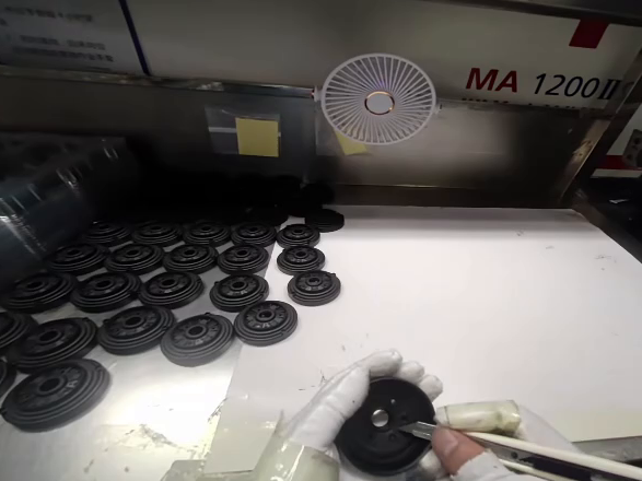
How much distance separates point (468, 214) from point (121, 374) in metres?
0.537

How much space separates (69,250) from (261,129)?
1.151 ft

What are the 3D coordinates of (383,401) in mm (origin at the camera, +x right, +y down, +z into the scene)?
(47, 152, 259)

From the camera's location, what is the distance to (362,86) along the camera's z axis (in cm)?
40.5

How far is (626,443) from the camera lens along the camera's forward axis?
27.7 cm

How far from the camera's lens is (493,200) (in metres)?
1.110

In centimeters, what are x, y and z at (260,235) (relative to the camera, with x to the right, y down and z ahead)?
(-8.3, -1.2, 52.7)

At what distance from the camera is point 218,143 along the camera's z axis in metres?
0.632

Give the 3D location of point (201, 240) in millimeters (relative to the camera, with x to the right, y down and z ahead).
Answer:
(-159, -4, 520)

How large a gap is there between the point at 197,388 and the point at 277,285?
0.154m

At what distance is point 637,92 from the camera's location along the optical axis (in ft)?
1.480

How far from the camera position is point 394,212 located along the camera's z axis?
1.962 feet

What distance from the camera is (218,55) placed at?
2.191 feet

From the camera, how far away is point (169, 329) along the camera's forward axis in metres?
0.386

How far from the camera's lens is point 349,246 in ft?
1.683
